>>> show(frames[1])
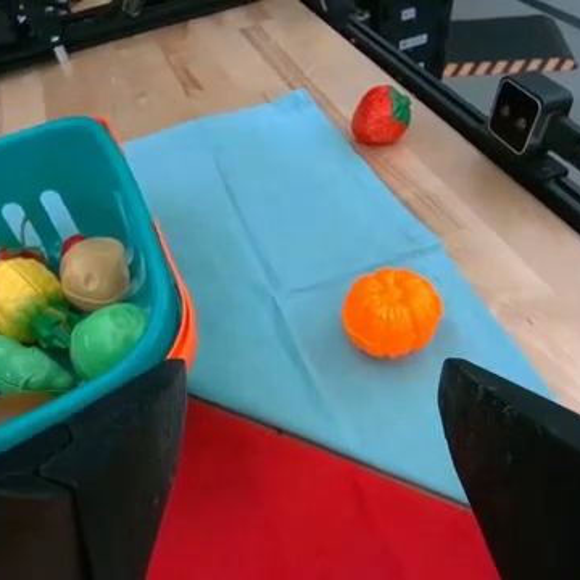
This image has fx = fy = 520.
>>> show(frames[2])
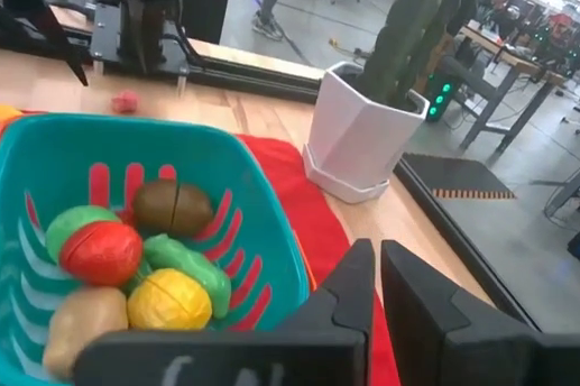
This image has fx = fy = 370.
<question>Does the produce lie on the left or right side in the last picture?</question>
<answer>Left</answer>
